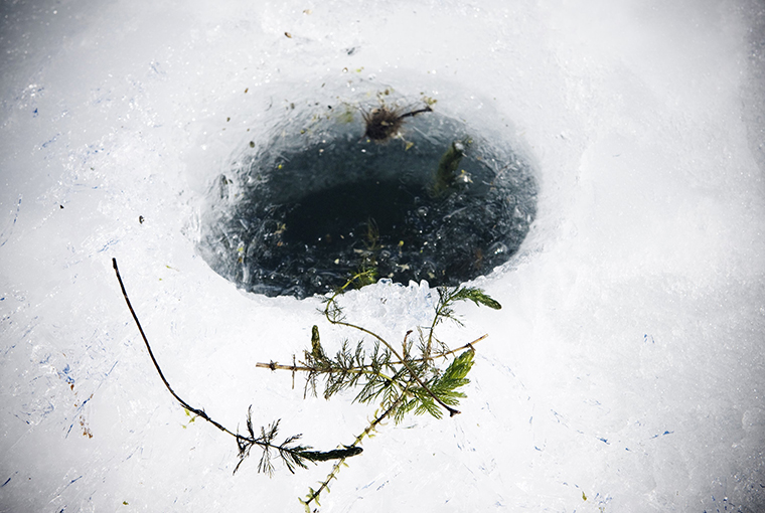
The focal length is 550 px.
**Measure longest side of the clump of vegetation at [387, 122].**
Around 55 mm

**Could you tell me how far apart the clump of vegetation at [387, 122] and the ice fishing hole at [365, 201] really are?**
Around 65 mm

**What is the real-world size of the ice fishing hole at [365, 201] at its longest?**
Around 258 mm

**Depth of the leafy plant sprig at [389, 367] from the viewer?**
Around 306 mm

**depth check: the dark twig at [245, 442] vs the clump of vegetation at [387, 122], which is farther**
The clump of vegetation

